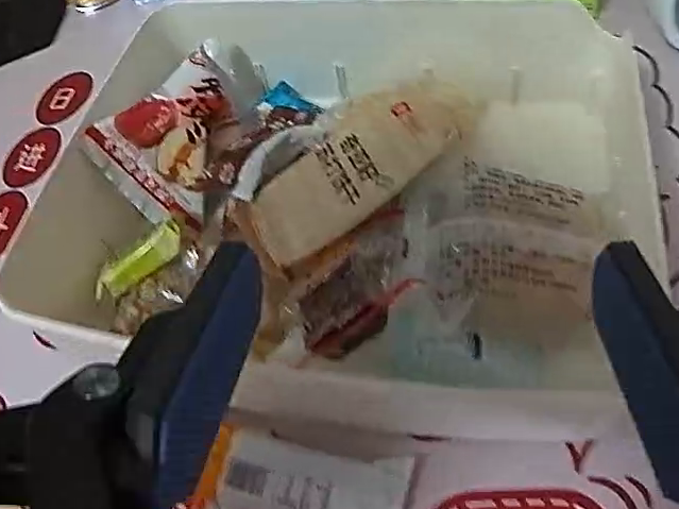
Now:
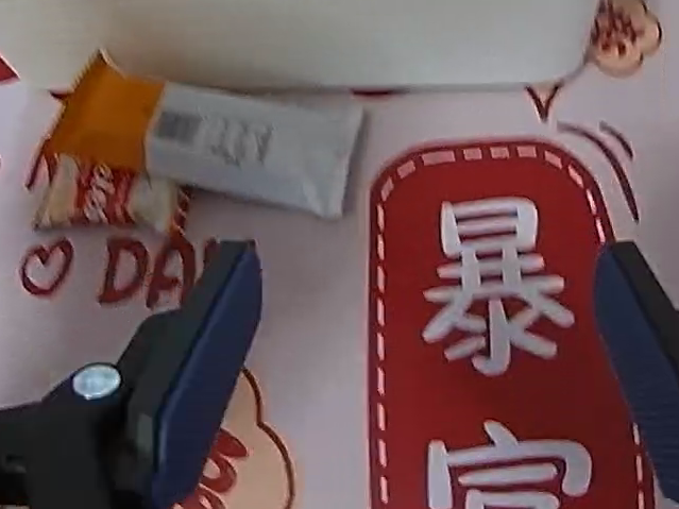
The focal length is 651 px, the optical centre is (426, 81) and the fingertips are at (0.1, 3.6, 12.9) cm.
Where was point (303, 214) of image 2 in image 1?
out of view
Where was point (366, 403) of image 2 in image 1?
out of view
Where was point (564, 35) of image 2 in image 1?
[602, 390]
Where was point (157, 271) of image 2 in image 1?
out of view
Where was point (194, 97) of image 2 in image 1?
[261, 448]
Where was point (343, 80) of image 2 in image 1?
[397, 427]
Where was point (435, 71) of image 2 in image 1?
[481, 424]
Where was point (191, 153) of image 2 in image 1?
[260, 501]
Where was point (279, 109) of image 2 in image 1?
[340, 464]
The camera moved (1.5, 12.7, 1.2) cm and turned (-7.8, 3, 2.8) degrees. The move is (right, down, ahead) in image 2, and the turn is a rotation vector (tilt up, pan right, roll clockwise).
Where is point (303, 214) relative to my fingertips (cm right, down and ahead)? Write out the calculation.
In image 1: out of view, so can't triangulate
Depth ~ 25.6 cm
Right of the camera ~ -4.9 cm
Down from the camera ~ 5.4 cm
Offset = (right, down, depth) - fingertips = (-4.9, 5.4, 25.6) - (0.1, 3.6, 12.9) = (-5.0, 1.8, 12.7) cm
Would closing now pinch that exact spot? no
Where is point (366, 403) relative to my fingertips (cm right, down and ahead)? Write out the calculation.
In image 1: out of view, so can't triangulate
Depth ~ 20.6 cm
Right of the camera ~ -2.1 cm
Down from the camera ~ 11.2 cm
Offset = (right, down, depth) - fingertips = (-2.1, 11.2, 20.6) - (0.1, 3.6, 12.9) = (-2.2, 7.6, 7.7) cm
Would closing now pinch that exact spot? no
